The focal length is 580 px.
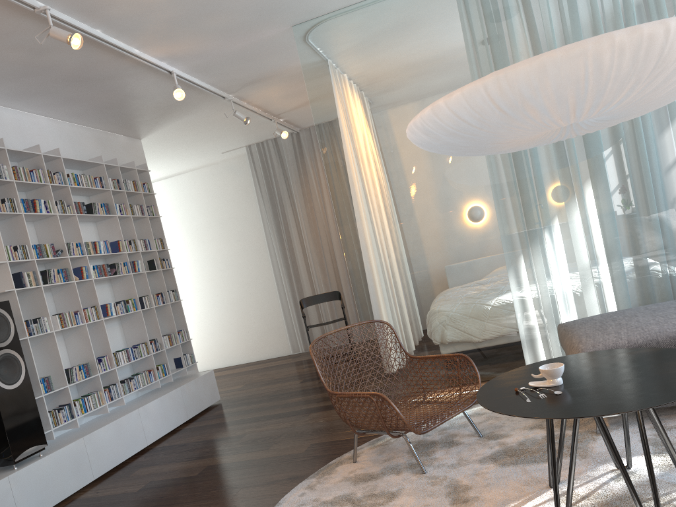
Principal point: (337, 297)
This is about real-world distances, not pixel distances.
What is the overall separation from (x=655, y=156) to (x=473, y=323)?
1.53 meters

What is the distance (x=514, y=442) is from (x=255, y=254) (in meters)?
5.53

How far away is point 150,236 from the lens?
552 cm

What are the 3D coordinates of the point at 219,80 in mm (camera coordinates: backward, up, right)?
(-4871, 1807, -989)

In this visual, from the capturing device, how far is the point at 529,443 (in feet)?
9.51

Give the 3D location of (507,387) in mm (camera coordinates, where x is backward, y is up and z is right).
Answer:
(-2289, -355, 664)

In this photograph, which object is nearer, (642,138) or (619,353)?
(619,353)

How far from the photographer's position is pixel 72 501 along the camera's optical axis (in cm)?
371

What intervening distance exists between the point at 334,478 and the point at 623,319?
5.89 feet

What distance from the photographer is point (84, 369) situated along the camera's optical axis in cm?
433

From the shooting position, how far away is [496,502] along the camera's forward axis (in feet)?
7.76

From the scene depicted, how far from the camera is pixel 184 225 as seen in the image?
8147 millimetres

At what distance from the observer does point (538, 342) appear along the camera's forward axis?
3.95 m

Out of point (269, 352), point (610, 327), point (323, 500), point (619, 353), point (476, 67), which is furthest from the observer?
point (269, 352)

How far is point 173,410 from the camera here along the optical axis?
16.5ft

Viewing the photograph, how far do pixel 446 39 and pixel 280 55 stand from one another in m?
1.42

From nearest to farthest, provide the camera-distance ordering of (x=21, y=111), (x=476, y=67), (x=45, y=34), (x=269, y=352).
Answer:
(x=45, y=34)
(x=476, y=67)
(x=21, y=111)
(x=269, y=352)

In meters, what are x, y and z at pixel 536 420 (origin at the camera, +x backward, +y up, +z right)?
(-3.20, -0.67, 1.09)

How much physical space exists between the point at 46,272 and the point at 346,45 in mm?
2656

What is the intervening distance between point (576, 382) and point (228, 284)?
6417 mm

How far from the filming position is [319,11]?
157 inches
